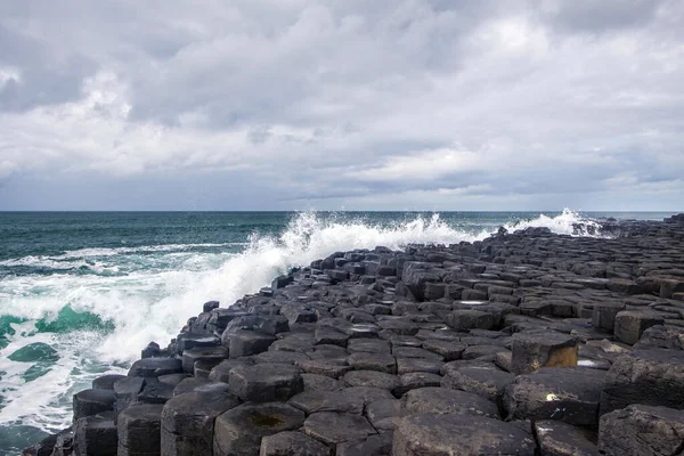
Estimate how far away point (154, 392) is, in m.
4.490
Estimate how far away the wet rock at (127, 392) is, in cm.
471.9
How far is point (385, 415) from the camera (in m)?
3.557
